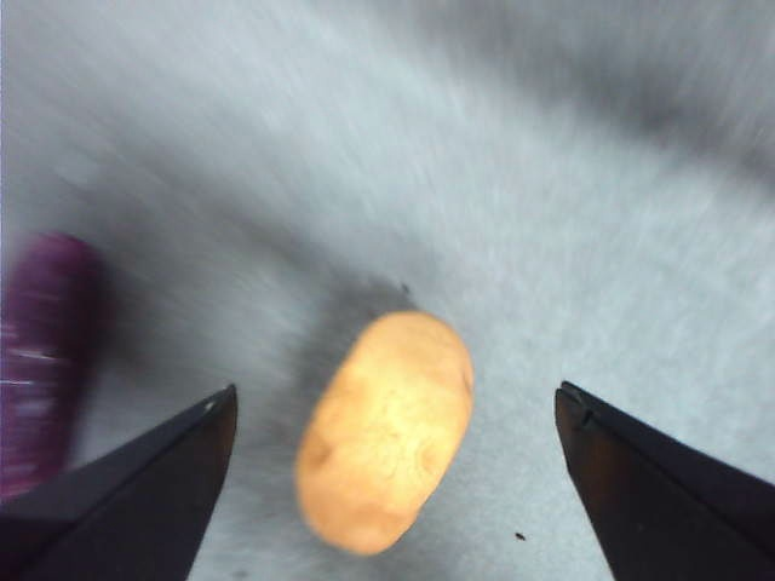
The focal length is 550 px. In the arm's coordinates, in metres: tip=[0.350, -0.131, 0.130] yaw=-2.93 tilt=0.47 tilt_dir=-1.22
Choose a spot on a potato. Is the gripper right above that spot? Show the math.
Potato: at (385, 429)
Where the gripper would land: (410, 386)
Offset right in the picture ≈ -0.008 m
Offset up in the picture ≈ -0.015 m
Picture right, in the arm's axes = (cos(yaw), sin(yaw)) = (cos(-2.93), sin(-2.93)) = (-0.978, -0.210)
Picture up, in the arm's axes = (-sin(yaw), cos(yaw)) = (0.210, -0.978)
Move = offset right × picture right + offset up × picture up = -0.008 × (-0.978, -0.210) + (-0.015) × (0.210, -0.978) = (0.005, 0.016) m
Target = tip + move = (0.350, -0.131) + (0.005, 0.016) = (0.355, -0.115) m
Length of the move = √(0.005² + 0.016²) = 0.017 m
Lined up (within 0.02 m)? 0.017 < 0.02, so yes
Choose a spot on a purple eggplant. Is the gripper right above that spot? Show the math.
Purple eggplant: at (42, 350)
Where the gripper would land: (410, 386)
Offset right in the picture ≈ -0.150 m
Offset up in the picture ≈ 0.014 m
Picture right, in the arm's axes = (cos(yaw), sin(yaw)) = (cos(-2.93), sin(-2.93)) = (-0.978, -0.210)
Picture up, in the arm's axes = (-sin(yaw), cos(yaw)) = (0.210, -0.978)
Move = offset right × picture right + offset up × picture up = -0.150 × (-0.978, -0.210) + 0.014 × (0.210, -0.978) = (0.150, 0.018) m
Target = tip + move = (0.350, -0.131) + (0.150, 0.018) = (0.500, -0.113) m
Length of the move = √(0.150² + 0.018²) = 0.151 m
Lined up (within 0.02 m)? 0.151 ≥ 0.02, so no
